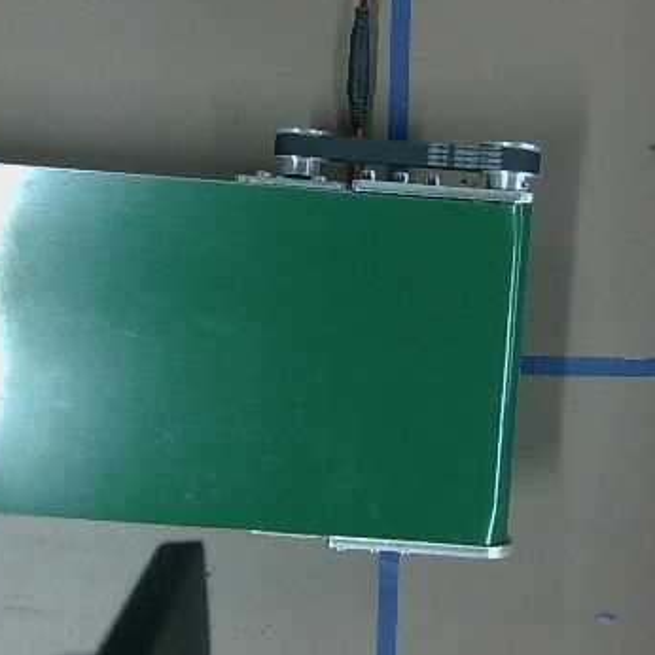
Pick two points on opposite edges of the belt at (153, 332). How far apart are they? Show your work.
True size: about 15.0 cm
Endpoints: (143, 519), (162, 177)
Apparent size = sqrt((162 - 143)^2 + (519 - 177)^2) = 343 px
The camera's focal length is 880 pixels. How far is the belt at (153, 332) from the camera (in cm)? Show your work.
Distance from the camera = focal length * true size / apparent size = 880 * 15.0 / 343 = 38.5 cm
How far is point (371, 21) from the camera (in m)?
0.45
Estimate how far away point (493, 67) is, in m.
0.45
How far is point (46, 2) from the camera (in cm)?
44.4
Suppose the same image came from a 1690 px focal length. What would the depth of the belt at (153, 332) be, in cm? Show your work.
Distance from the camera = focal length * true size / apparent size = 1690 * 15.0 / 343 = 73.9 cm
